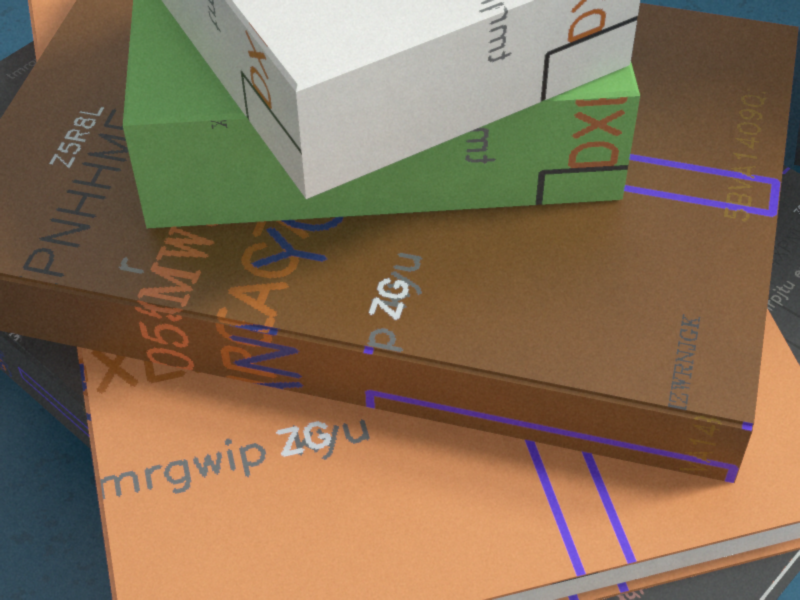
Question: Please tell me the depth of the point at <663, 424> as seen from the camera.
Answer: 10.4 inches

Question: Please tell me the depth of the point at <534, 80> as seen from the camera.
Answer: 10.3 inches

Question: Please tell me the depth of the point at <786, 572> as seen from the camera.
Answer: 11.7 inches

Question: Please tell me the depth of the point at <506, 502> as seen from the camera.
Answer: 10.6 inches

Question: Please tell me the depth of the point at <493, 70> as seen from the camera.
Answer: 10.0 inches

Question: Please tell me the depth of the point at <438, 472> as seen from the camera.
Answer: 10.8 inches

